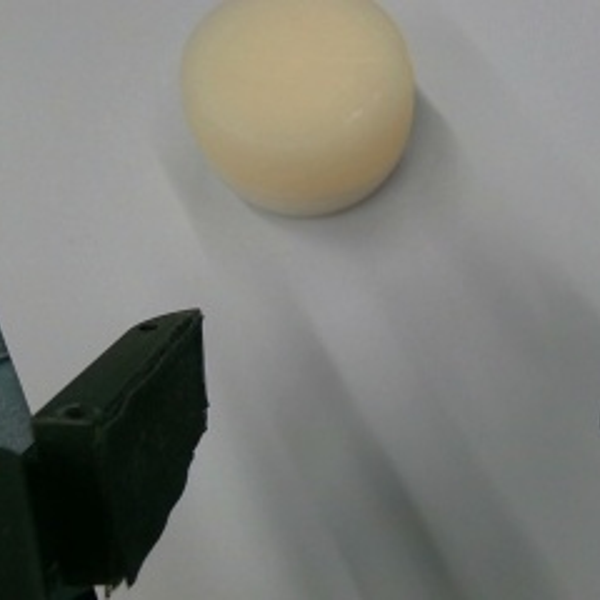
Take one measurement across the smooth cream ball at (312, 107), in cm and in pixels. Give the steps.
Actual size ≈ 6.2 cm
Edges: (186, 107), (413, 107)
Apparent size = 413 − 186 = 227 px
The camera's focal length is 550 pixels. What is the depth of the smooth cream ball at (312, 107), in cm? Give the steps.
Depth = focal length × actual size / apparent size = 550 × 6.2 / 227 = 15.0 cm
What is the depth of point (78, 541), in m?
0.07
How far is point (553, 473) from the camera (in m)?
0.15
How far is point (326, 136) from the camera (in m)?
0.14
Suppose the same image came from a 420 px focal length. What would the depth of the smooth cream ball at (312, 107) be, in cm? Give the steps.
Depth = focal length × actual size / apparent size = 420 × 6.2 / 227 = 11.5 cm
